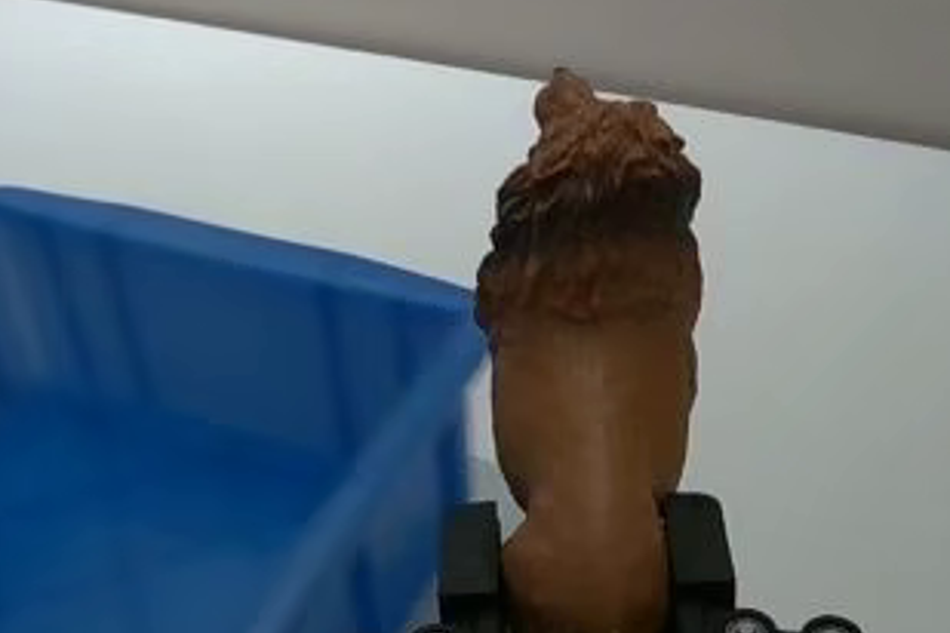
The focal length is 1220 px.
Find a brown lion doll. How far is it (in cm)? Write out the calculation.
Location: (594, 324)
Edge pixels: (493, 428), (690, 428)
Size in pixels = 690 - 493 = 197 px
Physical size ~ 2.8 cm
Distance from the camera = focal length * physical size / size in pixels = 1220 * 2.8 / 197 = 17.3 cm
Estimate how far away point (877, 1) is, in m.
0.488
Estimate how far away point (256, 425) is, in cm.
37.0
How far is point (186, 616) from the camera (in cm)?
32.0
